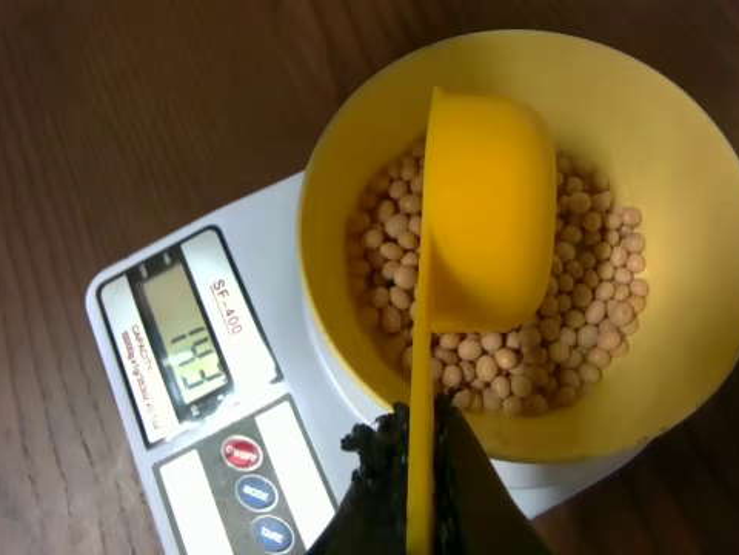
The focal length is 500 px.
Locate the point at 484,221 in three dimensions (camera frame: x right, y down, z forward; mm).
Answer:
(25, -12, 108)

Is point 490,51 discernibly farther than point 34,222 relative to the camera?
No

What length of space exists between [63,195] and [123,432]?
111 millimetres

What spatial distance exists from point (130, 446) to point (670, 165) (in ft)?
0.70

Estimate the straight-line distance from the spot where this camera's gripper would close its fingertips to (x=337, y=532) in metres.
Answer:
0.04

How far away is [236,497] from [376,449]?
0.11 meters

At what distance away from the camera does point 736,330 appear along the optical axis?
11.1cm

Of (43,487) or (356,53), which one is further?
(356,53)

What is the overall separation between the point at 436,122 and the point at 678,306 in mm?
89

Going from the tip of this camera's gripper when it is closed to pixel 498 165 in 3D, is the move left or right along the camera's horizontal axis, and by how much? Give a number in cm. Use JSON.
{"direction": "right", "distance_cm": 2.2}

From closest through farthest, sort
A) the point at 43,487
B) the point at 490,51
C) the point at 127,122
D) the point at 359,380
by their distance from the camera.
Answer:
the point at 359,380
the point at 490,51
the point at 43,487
the point at 127,122

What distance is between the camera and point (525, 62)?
147 millimetres

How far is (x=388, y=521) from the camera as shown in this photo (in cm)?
6.4

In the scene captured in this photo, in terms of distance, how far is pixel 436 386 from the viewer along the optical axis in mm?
148

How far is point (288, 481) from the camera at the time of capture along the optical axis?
6.78 inches

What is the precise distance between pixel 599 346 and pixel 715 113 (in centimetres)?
15.3

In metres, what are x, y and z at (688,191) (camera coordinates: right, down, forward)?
(0.090, -0.024, 0.133)

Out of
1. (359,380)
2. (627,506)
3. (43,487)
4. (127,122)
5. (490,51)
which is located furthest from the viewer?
(127,122)

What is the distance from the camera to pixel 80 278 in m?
0.22

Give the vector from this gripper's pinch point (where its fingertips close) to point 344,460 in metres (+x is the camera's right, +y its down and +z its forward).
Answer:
(-0.015, 0.028, 0.076)

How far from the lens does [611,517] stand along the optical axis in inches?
7.00

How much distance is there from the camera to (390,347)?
0.494ft

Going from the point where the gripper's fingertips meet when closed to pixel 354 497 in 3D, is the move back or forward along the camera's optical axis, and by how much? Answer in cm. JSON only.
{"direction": "back", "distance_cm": 2.5}

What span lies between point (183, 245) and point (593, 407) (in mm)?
157

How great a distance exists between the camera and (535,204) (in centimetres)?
10.9

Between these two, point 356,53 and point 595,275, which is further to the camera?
point 356,53

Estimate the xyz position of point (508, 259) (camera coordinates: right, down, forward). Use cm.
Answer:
(3.1, -0.4, 11.0)
